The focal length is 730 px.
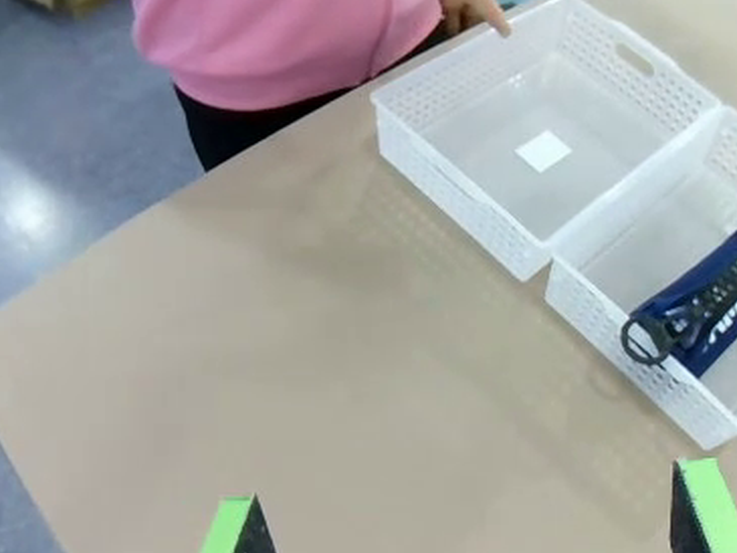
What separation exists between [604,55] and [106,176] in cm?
144.0

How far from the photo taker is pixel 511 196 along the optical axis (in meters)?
0.678

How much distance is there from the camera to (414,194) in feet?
2.218

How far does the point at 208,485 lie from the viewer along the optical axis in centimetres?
52.4

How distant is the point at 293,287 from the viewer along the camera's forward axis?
2.029ft

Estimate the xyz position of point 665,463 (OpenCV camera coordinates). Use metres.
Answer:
(0.238, 0.151, 0.544)

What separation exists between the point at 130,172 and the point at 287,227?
52.50 inches

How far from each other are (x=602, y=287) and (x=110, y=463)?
0.440m

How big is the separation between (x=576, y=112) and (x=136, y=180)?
1361 mm

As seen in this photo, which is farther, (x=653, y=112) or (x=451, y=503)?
(x=653, y=112)

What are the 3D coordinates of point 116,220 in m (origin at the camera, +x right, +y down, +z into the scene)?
(-0.631, -0.139, 1.757)

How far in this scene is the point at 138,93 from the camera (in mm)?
1997

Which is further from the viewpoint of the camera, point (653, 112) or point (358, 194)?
point (653, 112)

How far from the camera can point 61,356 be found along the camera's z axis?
574 mm

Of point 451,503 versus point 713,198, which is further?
point 713,198

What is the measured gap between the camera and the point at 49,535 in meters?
1.339

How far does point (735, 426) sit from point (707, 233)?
245 mm

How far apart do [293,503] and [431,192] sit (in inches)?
11.88

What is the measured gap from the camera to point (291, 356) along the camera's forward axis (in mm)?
584

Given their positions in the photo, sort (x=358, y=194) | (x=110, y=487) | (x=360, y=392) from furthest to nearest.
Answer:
1. (x=358, y=194)
2. (x=360, y=392)
3. (x=110, y=487)

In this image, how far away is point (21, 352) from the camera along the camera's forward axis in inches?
22.59

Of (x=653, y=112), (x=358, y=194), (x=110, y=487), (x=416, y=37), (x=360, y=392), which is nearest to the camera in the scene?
(x=110, y=487)

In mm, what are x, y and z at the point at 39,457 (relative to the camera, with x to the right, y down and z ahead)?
(-261, 140, 527)
